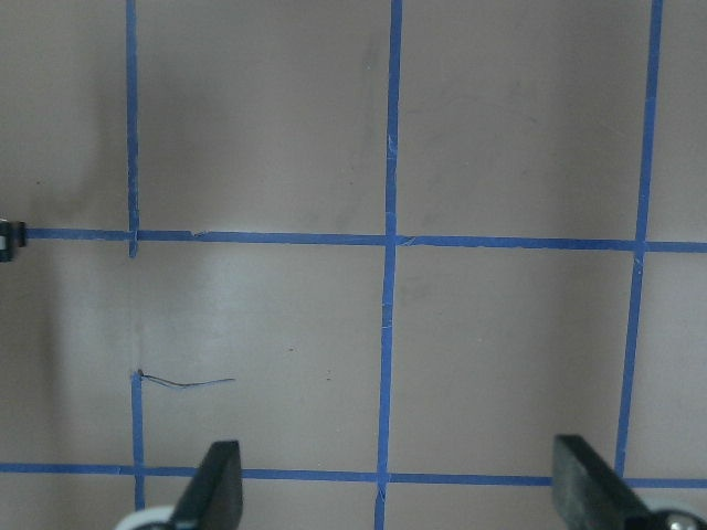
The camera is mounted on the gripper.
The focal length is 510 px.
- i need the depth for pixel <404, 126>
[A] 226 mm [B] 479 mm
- B
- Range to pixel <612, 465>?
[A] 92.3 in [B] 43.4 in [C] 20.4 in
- C
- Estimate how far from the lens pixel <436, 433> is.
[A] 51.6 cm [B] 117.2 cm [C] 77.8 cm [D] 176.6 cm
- A
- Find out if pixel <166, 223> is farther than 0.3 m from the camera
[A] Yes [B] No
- A
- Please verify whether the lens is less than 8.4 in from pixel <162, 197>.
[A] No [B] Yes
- A
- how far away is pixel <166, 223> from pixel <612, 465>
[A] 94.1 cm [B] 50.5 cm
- B
